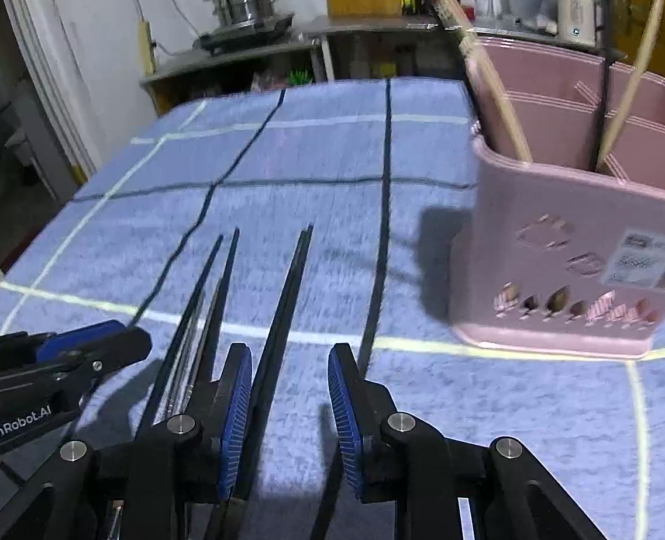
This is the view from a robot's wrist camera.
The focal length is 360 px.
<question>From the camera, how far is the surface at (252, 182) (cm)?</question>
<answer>~33.3cm.</answer>
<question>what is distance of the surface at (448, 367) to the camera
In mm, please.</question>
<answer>~179mm.</answer>
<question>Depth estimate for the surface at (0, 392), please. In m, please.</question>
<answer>~0.080m.</answer>
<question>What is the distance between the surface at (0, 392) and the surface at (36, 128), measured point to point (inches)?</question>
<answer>~79.2in.</answer>
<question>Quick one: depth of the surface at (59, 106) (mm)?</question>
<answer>~907mm.</answer>
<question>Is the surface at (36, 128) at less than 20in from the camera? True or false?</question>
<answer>False.</answer>
